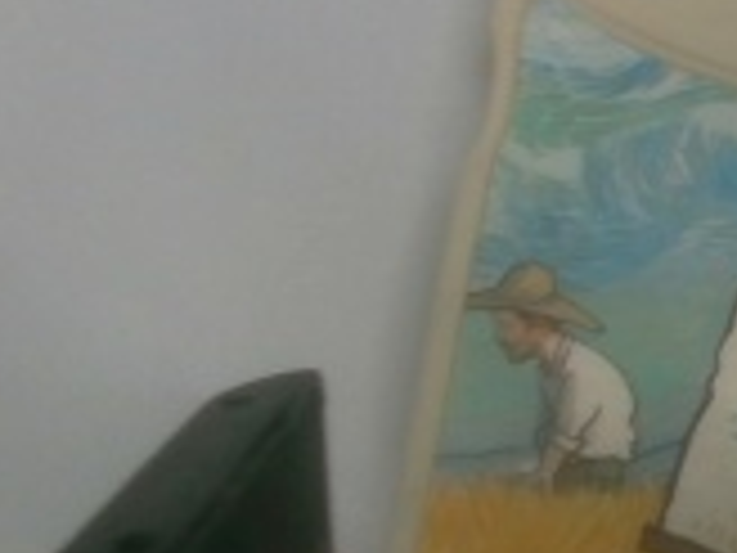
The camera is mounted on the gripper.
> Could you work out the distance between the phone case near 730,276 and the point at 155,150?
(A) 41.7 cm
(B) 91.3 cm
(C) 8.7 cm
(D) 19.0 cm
(C)
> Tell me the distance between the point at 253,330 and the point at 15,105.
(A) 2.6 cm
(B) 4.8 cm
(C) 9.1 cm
(B)
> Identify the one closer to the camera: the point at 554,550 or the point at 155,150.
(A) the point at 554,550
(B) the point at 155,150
(A)
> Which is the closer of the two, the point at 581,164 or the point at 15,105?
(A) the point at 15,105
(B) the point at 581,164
(B)
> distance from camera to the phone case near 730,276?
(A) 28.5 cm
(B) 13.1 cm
(B)
